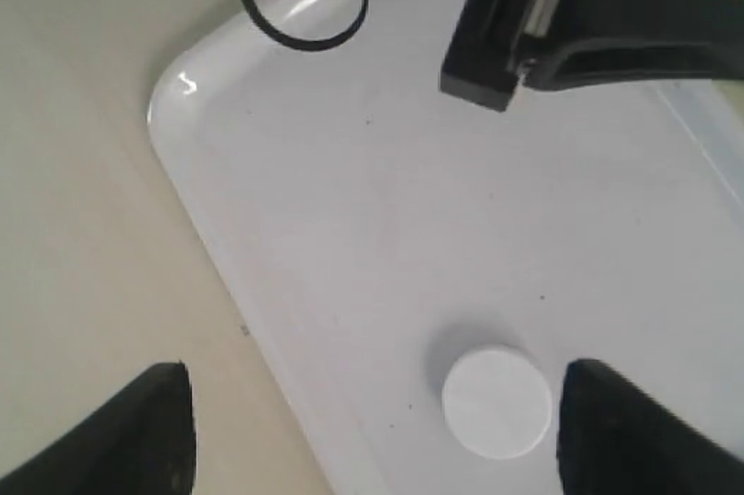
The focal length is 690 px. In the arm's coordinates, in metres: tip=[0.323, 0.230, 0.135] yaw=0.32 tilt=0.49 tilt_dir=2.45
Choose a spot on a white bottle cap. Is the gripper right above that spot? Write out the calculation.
White bottle cap: at (499, 402)
Going straight down, the gripper lands at: (477, 326)
Gap right in the image ~ 0.009 m
Gap up in the image ~ -0.028 m
Image right, in the arm's axes = (cos(yaw), sin(yaw)) = (cos(0.32), sin(0.32)) = (0.949, 0.315)
Image up, in the arm's axes = (-sin(yaw), cos(yaw)) = (-0.315, 0.949)
Move = gap right * image right + gap up * image up = 0.009 * (0.949, 0.315) + (-0.028) * (-0.315, 0.949) = (0.017, -0.024) m
New position = tip + move = (0.323, 0.230) + (0.017, -0.024) = (0.340, 0.206) m
Length of the move = sqrt(0.017**2 + (-0.024)**2) = 0.029 m
Lined up (within 0.02 m)? 0.029 >= 0.02, so no
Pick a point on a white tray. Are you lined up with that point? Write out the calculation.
White tray: at (346, 191)
Going straight down, the gripper lands at: (477, 326)
Gap right in the image ~ -0.058 m
Gap up in the image ~ 0.055 m
Image right, in the arm's axes = (cos(yaw), sin(yaw)) = (cos(0.32), sin(0.32)) = (0.949, 0.315)
Image up, in the arm's axes = (-sin(yaw), cos(yaw)) = (-0.315, 0.949)
Move = gap right * image right + gap up * image up = -0.058 * (0.949, 0.315) + 0.055 * (-0.315, 0.949) = (-0.072, 0.034) m
New position = tip + move = (0.323, 0.230) + (-0.072, 0.034) = (0.251, 0.264) m
Length of the move = sqrt((-0.072)**2 + 0.034**2) = 0.080 m
Lined up (within 0.02 m)? 0.080 >= 0.02, so no
